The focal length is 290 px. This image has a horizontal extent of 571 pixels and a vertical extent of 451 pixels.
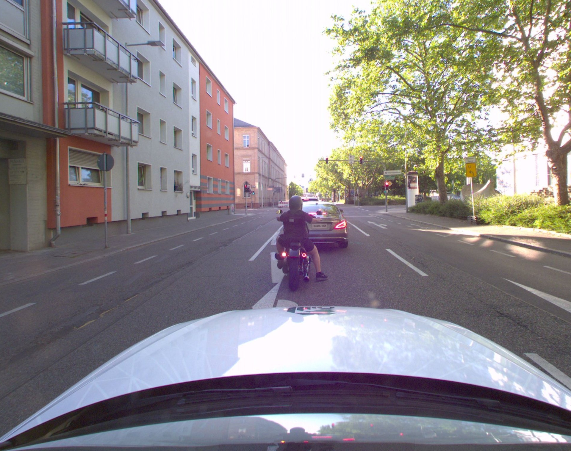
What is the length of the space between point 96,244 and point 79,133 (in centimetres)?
387

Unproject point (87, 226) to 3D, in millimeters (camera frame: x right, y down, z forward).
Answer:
(-7663, -8, 11978)

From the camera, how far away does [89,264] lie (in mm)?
8225

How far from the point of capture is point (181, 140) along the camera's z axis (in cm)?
1929

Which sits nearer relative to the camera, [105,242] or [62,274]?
[62,274]

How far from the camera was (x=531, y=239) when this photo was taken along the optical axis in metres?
9.10

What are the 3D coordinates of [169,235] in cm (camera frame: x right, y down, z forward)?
(-518, 38, 1366)

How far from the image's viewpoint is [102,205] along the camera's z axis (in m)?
12.4

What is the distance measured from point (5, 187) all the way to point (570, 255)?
54.1ft

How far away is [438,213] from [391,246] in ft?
43.0

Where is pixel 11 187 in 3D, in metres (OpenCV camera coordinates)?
(-8.37, -1.20, 9.50)

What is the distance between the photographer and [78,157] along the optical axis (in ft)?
37.7

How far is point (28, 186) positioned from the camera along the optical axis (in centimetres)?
947

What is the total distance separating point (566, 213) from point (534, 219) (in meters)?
1.21

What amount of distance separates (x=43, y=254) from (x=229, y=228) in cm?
807

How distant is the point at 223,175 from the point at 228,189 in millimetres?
2275

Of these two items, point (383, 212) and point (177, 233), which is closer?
point (177, 233)

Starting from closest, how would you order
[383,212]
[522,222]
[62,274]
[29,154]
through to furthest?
[62,274]
[29,154]
[522,222]
[383,212]

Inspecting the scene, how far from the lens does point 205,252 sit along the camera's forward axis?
911 centimetres

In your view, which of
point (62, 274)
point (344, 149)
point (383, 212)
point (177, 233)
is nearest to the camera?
point (62, 274)

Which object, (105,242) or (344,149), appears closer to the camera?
(105,242)

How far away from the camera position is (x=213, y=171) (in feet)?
83.6

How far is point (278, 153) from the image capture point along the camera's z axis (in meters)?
73.5
